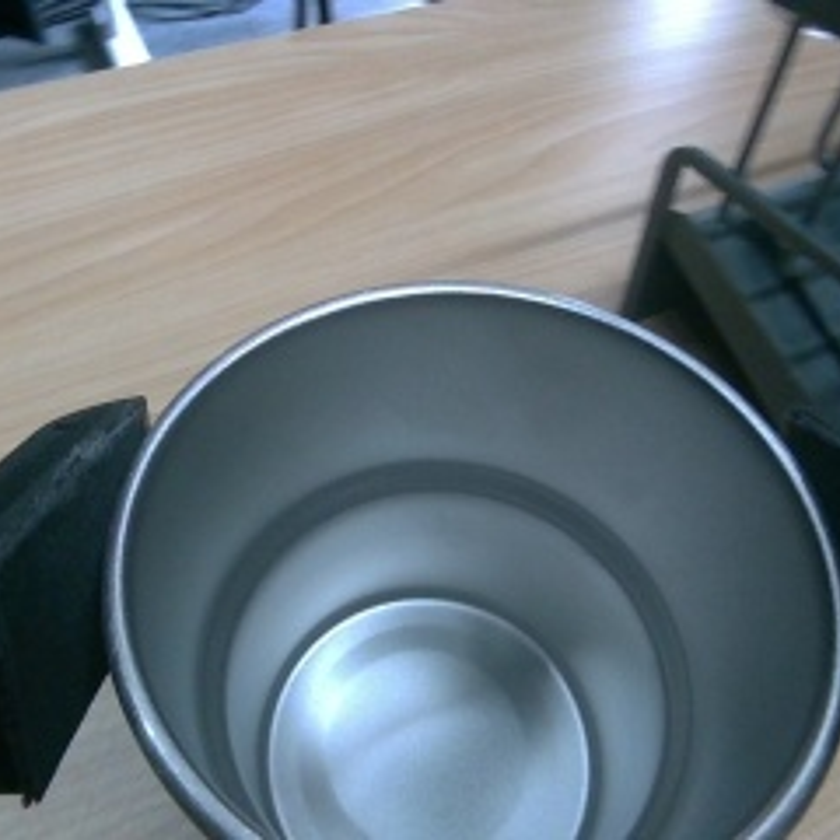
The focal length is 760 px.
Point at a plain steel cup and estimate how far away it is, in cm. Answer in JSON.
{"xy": [474, 596], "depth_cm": 12.0}
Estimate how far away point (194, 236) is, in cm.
24.9
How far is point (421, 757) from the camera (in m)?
0.108
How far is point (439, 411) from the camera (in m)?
0.103
